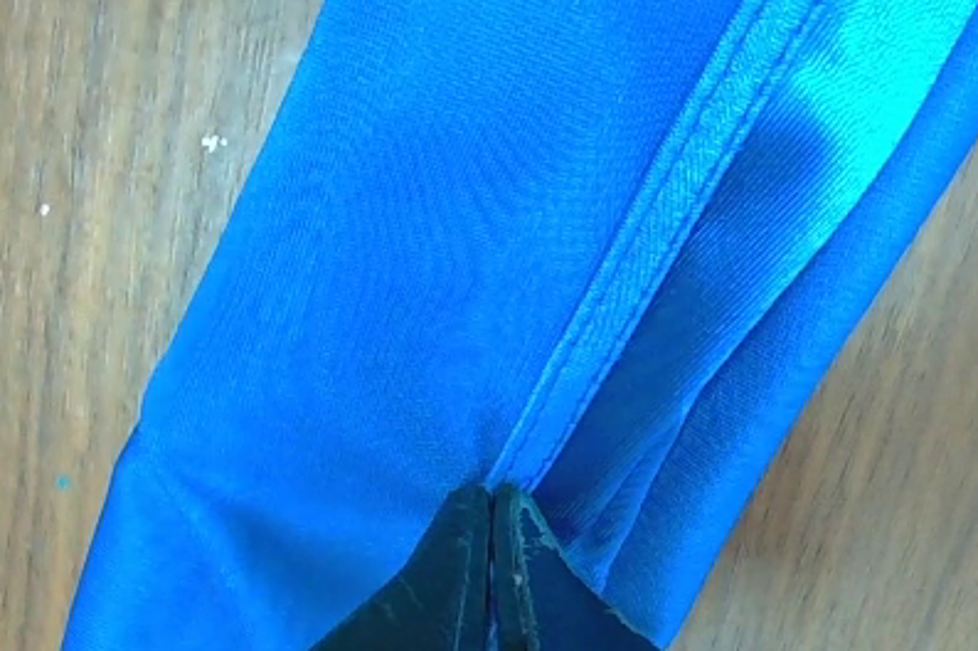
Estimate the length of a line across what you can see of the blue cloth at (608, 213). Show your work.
Real size ≈ 8.1 cm
Edge pixels: (313, 38), (836, 349)
Size in the image = sqrt((836 - 313)^2 + (349 - 38)^2) = 608 px
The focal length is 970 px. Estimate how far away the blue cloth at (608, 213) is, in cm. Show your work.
Depth = focal length * real size / size in the image = 970 * 8.1 / 608 = 12.9 cm
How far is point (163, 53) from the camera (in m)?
0.141
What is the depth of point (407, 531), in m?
0.145
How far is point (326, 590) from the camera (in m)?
0.147
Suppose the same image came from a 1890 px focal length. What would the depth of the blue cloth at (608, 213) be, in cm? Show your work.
Depth = focal length * real size / size in the image = 1890 * 8.1 / 608 = 25.2 cm
